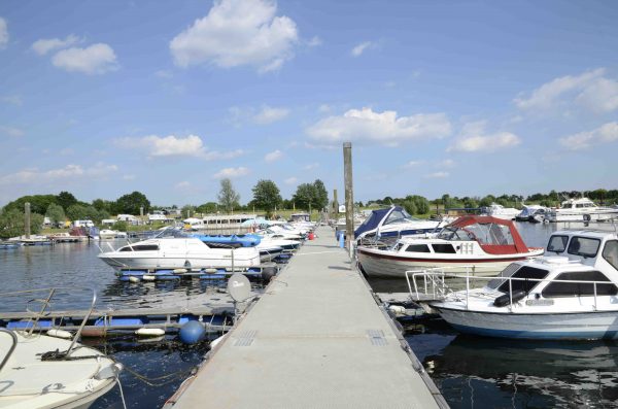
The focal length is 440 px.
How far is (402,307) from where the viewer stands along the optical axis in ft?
46.5

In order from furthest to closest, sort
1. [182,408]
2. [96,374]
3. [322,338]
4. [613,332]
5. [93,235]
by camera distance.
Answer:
[93,235] → [613,332] → [322,338] → [96,374] → [182,408]

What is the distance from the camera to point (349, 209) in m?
24.5

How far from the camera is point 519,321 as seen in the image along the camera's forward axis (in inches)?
434

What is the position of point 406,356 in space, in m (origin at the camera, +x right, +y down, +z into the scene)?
(1.57, 2.45, 7.02)

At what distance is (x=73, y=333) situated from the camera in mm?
13570

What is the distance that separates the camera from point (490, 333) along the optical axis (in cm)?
1139

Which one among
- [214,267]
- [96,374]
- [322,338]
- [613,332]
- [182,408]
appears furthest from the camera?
[214,267]

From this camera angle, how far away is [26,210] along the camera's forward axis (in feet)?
248

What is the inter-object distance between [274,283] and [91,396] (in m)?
8.91

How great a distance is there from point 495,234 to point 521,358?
12.4 meters

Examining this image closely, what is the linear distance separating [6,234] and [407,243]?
8256 cm

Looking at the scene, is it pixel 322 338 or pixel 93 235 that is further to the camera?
pixel 93 235

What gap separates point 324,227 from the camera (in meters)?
60.9

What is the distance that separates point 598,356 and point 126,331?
13113 millimetres

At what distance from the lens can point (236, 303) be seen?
11.9 meters

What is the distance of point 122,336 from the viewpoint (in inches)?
531

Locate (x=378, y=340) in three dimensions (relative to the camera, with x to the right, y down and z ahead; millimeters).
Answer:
(1270, 2483, 7969)

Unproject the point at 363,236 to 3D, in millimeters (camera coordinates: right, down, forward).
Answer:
(3637, 2148, 29344)

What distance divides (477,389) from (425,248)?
42.7 ft

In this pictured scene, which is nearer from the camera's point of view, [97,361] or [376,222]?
[97,361]

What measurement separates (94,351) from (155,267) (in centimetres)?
2056

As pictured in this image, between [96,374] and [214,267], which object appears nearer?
[96,374]
